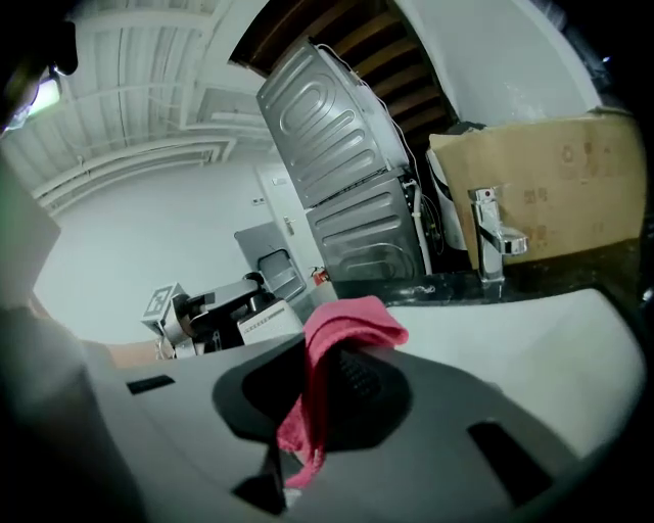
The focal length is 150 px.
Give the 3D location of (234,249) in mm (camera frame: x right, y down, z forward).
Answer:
(-1109, -137, 1887)

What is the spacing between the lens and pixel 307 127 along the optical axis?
586mm

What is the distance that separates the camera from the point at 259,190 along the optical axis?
225.6 centimetres

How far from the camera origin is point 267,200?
2341mm

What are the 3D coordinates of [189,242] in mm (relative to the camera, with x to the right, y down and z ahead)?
(-1528, -208, 1510)

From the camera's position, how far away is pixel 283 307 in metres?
0.17

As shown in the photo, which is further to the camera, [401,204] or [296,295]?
[296,295]

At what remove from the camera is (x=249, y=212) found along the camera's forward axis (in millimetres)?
2112

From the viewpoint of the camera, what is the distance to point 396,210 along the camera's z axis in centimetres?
53.6

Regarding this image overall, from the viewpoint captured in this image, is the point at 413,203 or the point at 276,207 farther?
the point at 276,207

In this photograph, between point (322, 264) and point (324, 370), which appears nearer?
point (324, 370)

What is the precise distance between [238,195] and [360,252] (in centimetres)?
209.7

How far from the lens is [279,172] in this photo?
8.485 feet

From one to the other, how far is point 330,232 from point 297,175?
1.134 feet

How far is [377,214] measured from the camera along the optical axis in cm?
58.7

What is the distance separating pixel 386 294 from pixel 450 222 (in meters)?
1.06

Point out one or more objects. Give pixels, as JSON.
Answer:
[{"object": "cloth", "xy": [342, 327]}]

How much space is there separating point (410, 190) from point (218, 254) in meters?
2.03
